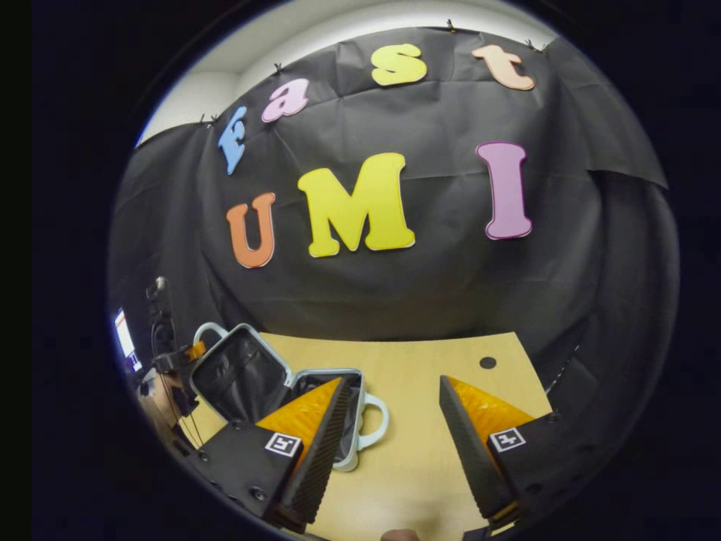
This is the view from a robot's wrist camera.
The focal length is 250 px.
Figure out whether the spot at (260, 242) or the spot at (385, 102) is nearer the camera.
spot at (385, 102)
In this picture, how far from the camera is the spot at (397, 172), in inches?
24.3
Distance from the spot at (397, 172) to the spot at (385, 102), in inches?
11.8
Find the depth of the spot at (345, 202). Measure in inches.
27.6
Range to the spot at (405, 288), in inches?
28.2
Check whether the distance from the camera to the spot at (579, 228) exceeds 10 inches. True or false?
true
